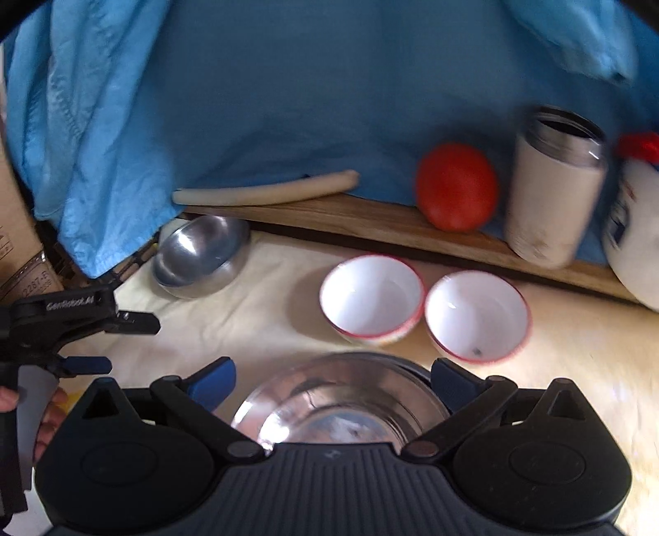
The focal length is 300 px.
### Verify: the surface at <426, 363> has smaller depth from the camera than the surface at <191, 342>.
yes

### Check: the surface at <434, 204> nearer than 0.1 meters to camera?
no

### is the surface at <162, 223> closer than 0.6 meters to the camera
yes

### Camera distance of the surface at <445, 170>? (Unit: metres)
approximately 0.201 meters

### How much distance separates the camera from the surface at <369, 358>? (Unit: metres)
approximately 0.215 meters

